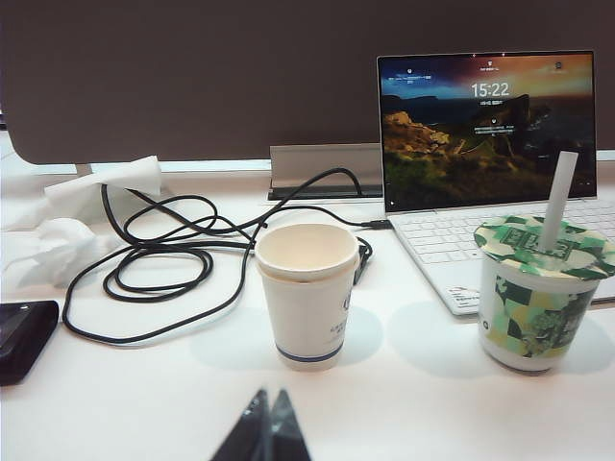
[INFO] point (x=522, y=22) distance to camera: 643 mm
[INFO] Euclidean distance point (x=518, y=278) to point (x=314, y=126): 487 mm
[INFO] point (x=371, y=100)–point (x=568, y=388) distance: 504 mm
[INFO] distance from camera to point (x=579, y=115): 582 mm
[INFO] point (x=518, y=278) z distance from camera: 282 mm
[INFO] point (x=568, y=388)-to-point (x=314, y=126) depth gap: 398 mm
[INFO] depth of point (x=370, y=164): 701 mm
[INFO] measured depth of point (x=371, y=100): 689 mm
